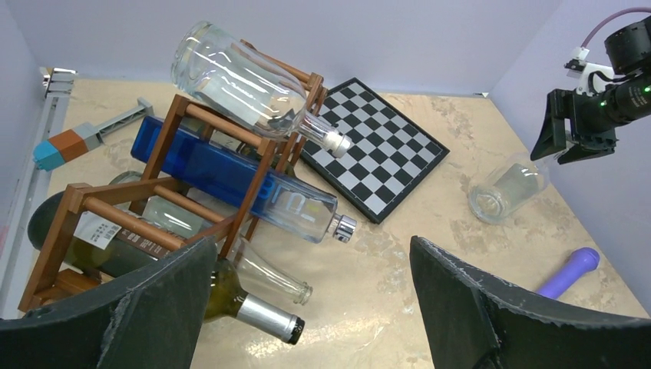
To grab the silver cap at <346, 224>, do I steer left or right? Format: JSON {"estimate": "right"}
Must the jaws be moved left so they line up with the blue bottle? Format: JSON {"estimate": true}
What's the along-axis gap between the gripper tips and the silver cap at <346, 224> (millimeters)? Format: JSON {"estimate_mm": 173}
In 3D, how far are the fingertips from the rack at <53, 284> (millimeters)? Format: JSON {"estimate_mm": 306}
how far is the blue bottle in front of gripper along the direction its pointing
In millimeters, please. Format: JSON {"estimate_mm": 189}
